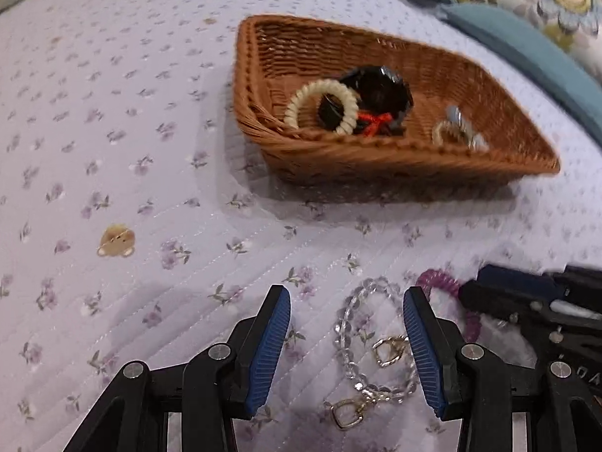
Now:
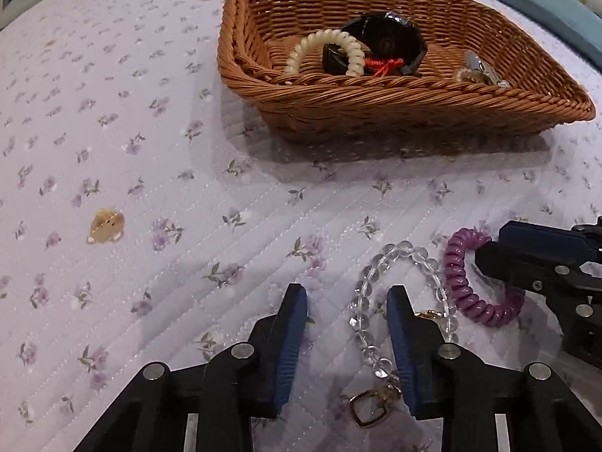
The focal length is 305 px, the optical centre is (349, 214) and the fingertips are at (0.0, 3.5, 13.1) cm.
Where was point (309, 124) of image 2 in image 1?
[306, 169]
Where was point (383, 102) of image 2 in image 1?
[374, 161]
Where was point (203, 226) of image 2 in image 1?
[209, 251]
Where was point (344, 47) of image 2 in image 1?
[341, 99]
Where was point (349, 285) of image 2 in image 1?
[334, 310]
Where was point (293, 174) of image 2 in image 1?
[288, 212]
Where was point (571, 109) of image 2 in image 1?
[536, 167]
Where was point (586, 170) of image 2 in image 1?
[548, 218]
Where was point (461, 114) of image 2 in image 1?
[438, 169]
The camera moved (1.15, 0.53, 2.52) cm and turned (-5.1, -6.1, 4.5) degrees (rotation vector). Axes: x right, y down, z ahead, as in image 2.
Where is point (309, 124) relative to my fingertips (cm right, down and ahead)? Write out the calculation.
Match in image 1: (306, 169)
Lens distortion: small
Corrected for the turn = (306, 169) rotated by (5.1, 6.1, -4.5) degrees = (334, 144)
Shift in x = 334 - 309 = 25 px
Pixels from centre = 334 - 349 = -15 px
Depth = (focal length * move right - pixels from centre * move ahead) / shift = (305 * 1.15 - (-15) * 2.52) / 25 = (350.75 - (-37.8)) / 25 = 388.55 / 25 = 15.5 cm
Right of the camera ≈ -2.1 cm
Down from the camera ≈ -4.8 cm
From the fingertips = (right, down, depth) - fingertips = (-2.1, -4.8, 15.5) - (0.0, 3.5, 13.1) = (-2.1, -8.3, 2.4) cm
Between the fingers? no
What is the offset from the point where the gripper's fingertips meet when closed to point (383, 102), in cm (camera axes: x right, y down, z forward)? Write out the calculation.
Match in image 1: (374, 161)
Lens distortion: too large to triangulate
Estimated depth ≈ 12.6 cm
Right of the camera ≈ 1.5 cm
Down from the camera ≈ -4.9 cm
From the fingertips = (right, down, depth) - fingertips = (1.5, -4.9, 12.6) - (0.0, 3.5, 13.1) = (1.5, -8.4, -0.5) cm
Between the fingers? no
